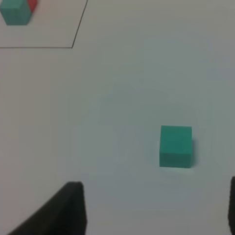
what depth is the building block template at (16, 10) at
56.0 centimeters
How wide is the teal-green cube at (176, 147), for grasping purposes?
4.1 centimeters
